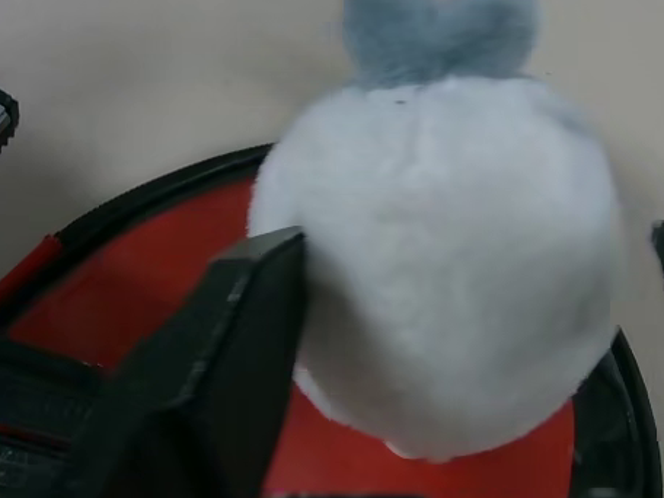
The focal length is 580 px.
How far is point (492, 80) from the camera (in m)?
0.094
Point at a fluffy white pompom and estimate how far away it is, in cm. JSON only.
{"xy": [440, 258], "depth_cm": 8.6}
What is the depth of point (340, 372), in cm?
9.6
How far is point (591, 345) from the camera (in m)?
0.097
